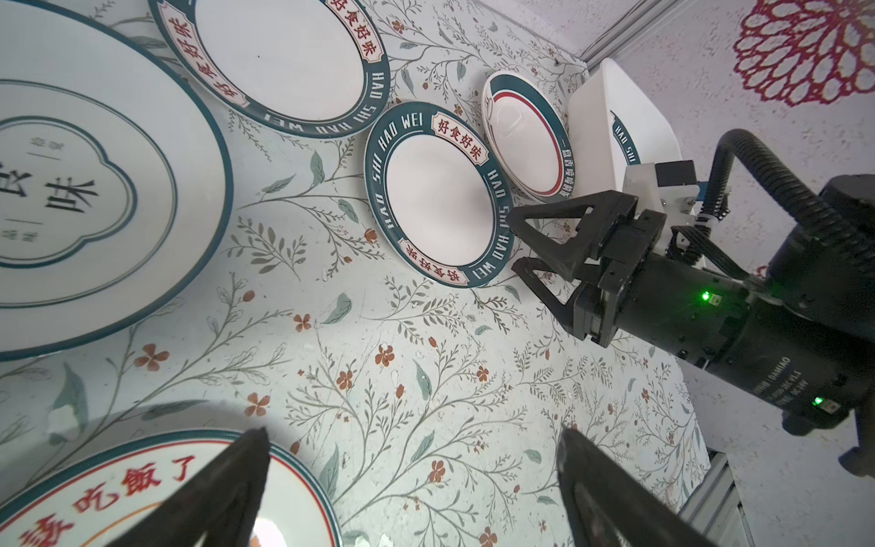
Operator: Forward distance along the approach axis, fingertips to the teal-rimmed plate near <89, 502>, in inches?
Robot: 0.7 inches ahead.
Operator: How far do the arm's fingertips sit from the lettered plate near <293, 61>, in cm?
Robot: 28.6 centimetres away.
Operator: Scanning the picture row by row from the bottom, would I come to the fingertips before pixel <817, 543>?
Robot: No.
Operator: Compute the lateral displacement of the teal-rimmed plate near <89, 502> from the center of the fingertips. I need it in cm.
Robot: 15.2 centimetres to the left, roughly.
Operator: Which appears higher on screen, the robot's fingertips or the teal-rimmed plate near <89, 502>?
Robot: The robot's fingertips are higher in the photo.
